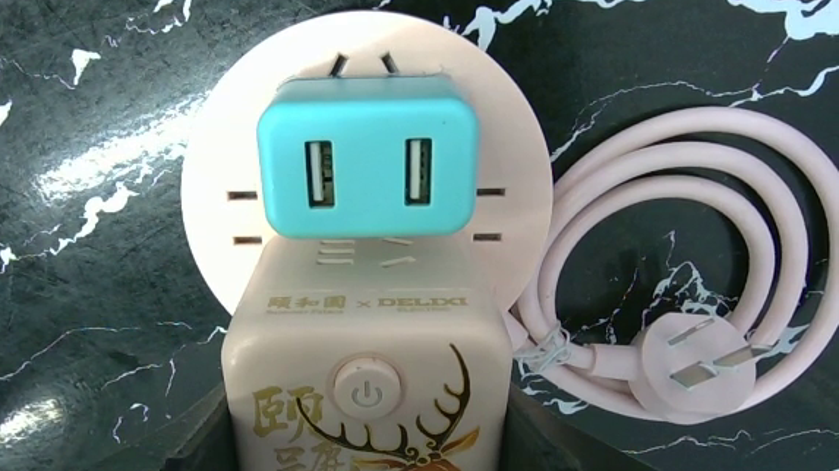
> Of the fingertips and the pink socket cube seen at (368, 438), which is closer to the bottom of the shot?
the pink socket cube seen at (368, 438)
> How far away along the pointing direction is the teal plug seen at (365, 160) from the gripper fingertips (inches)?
0.4 in
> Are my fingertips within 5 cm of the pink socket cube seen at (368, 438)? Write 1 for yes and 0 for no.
1
